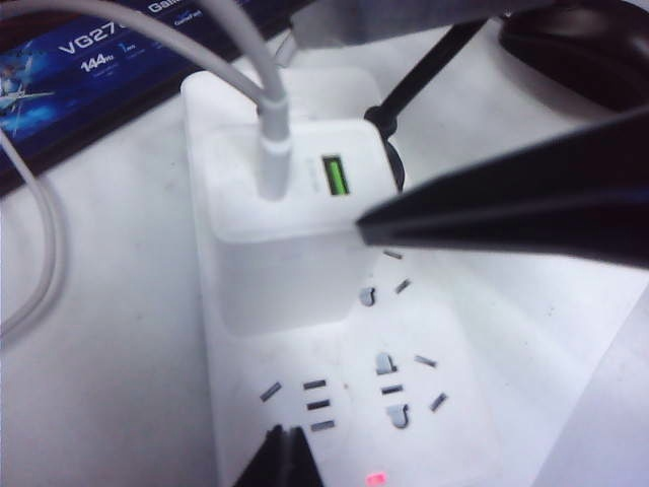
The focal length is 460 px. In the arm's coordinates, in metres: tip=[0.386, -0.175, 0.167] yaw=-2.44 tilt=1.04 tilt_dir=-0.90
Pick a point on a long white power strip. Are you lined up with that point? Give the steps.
Long white power strip: pixel (379, 388)
Going straight down, the gripper lands at: (290, 466)
Offset right in the image ~ 0.028 m
Offset up in the image ~ 0.022 m
Image right, in the arm's axes = (cos(yaw), sin(yaw)) = (cos(-2.44), sin(-2.44)) = (-0.764, -0.645)
Image up, in the arm's axes = (-sin(yaw), cos(yaw)) = (0.645, -0.764)
Move = offset right * image right + offset up * image up = 0.028 * (-0.764, -0.645) + 0.022 * (0.645, -0.764) = (-0.007, -0.035) m
Goal = tip + move = (0.386, -0.175) + (-0.007, -0.035) = (0.379, -0.210) m
Distance to move = sqrt((-0.007)**2 + (-0.035)**2) = 0.036 m
Lined up (within 0.02 m)? 0.036 >= 0.02, so no
